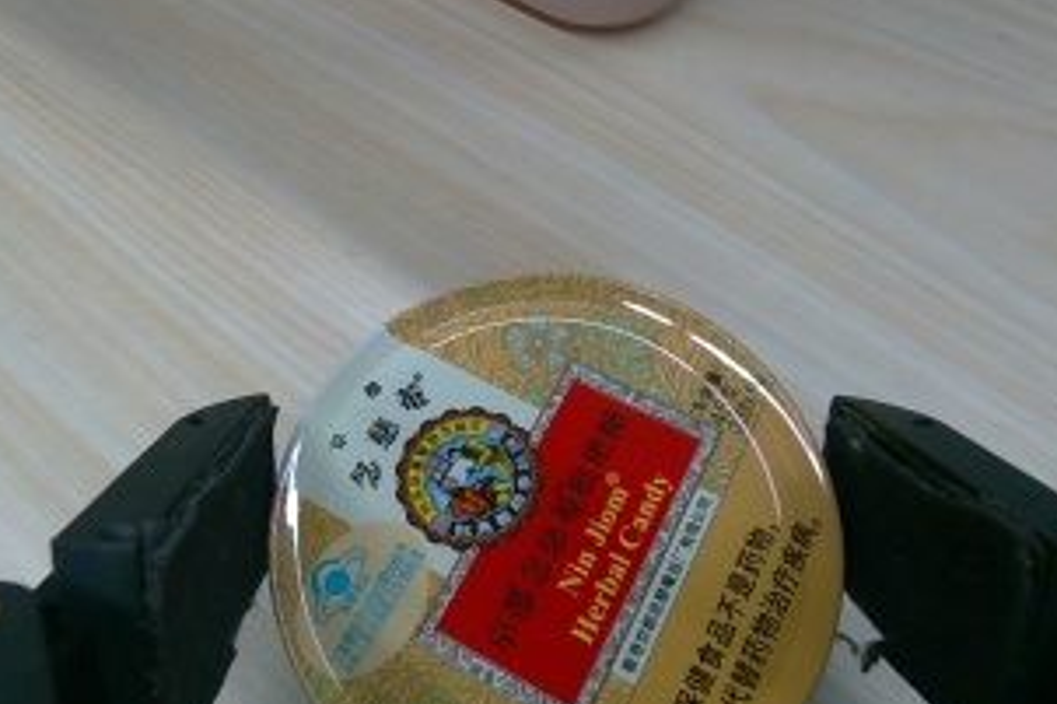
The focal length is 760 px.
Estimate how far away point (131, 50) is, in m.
0.167
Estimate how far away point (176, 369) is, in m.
0.133
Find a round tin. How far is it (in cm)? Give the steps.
Pixel: (558, 523)
Edge pixels: (274, 542), (838, 542)
Apparent size = 838 - 274 = 564 px
Actual size ≈ 5.9 cm
Depth = focal length × actual size / apparent size = 760 × 5.9 / 564 = 8.0 cm
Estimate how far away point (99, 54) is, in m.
0.167
